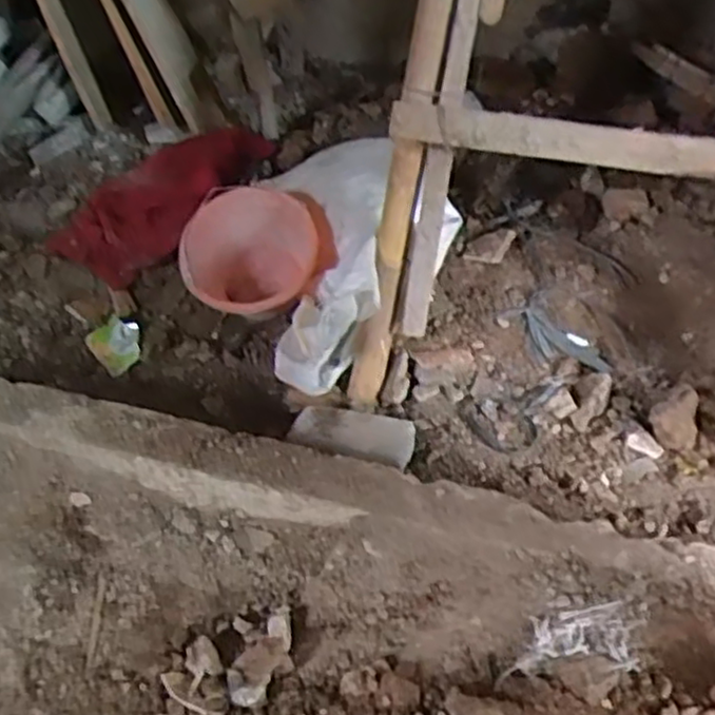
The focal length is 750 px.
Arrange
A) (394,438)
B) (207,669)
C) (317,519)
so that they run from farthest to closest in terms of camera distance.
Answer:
(394,438), (317,519), (207,669)

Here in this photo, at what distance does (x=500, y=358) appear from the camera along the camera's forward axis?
1302 millimetres

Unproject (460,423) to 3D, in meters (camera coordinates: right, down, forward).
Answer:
(0.164, 0.105, 1.200)

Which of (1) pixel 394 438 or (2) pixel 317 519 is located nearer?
(2) pixel 317 519

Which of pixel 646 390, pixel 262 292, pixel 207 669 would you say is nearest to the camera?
pixel 207 669

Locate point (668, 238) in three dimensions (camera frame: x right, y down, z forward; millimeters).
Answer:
(564, -215, 1363)

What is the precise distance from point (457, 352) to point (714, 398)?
41.8 cm

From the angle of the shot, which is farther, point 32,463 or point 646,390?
point 646,390

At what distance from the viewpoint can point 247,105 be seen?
177.4cm

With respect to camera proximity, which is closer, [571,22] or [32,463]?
[32,463]

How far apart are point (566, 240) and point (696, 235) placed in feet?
0.760

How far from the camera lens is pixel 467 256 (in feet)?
4.563

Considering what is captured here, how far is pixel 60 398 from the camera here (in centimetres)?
108.3

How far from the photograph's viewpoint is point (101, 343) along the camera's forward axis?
1330mm

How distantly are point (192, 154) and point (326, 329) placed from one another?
0.628m

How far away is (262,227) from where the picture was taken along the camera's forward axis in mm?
1314

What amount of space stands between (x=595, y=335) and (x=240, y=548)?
2.304ft

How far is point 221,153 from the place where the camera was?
1.521 meters

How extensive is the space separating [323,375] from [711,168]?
0.654 meters

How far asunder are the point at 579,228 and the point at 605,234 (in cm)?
4.9

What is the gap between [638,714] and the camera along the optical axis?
80.7 centimetres

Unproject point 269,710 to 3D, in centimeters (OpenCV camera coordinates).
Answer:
(-9.8, 39.4, 84.5)

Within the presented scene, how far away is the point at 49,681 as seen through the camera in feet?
2.941
